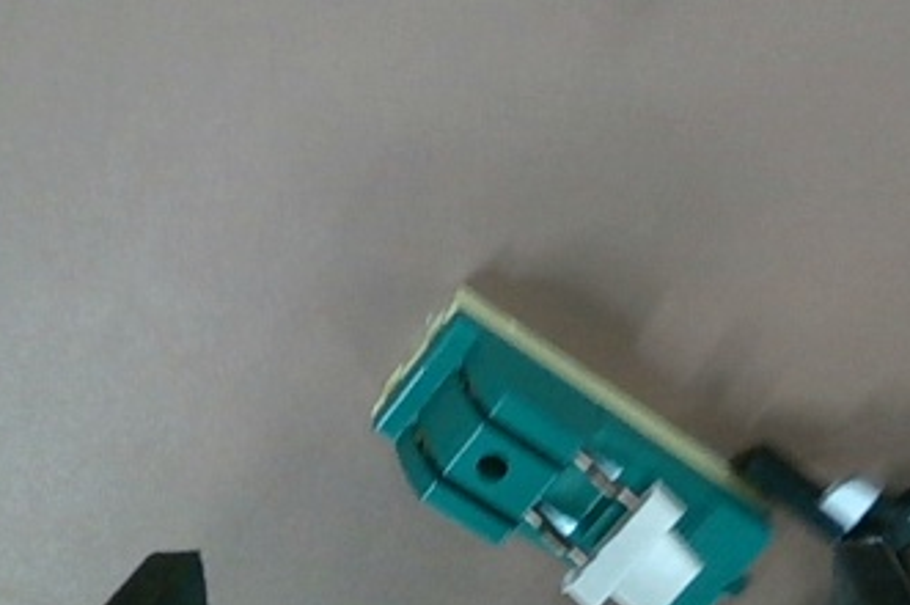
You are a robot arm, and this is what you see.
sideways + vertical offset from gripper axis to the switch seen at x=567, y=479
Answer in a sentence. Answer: In the gripper's frame, pointing the fingers straight at the switch seen at x=567, y=479 calls for a shift of 0.5 cm right and 4.3 cm down.
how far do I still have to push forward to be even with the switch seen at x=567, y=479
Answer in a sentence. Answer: For the fingertips to be even with the switch seen at x=567, y=479, the arm must advance 13.7 cm.
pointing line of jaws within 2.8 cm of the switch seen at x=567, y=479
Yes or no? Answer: No
